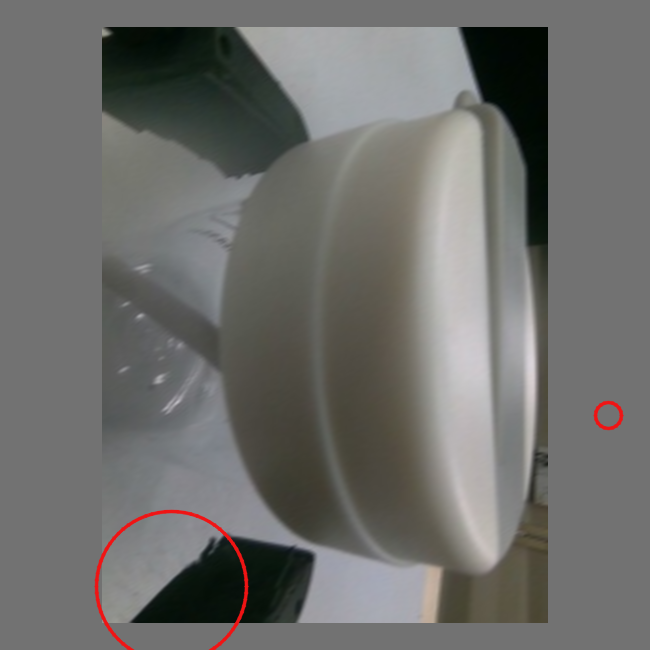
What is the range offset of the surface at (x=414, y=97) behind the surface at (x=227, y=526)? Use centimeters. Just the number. 18.2
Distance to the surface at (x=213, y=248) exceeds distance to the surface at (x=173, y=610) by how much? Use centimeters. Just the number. 10.2
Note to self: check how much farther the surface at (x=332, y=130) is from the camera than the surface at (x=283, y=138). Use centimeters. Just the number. 18.0
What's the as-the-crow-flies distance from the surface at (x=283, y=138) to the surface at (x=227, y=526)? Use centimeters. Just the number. 16.9
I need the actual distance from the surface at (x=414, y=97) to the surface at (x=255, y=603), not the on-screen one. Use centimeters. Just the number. 40.0
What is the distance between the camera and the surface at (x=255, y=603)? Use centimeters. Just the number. 7.4
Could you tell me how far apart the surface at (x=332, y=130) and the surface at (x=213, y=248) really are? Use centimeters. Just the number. 12.9
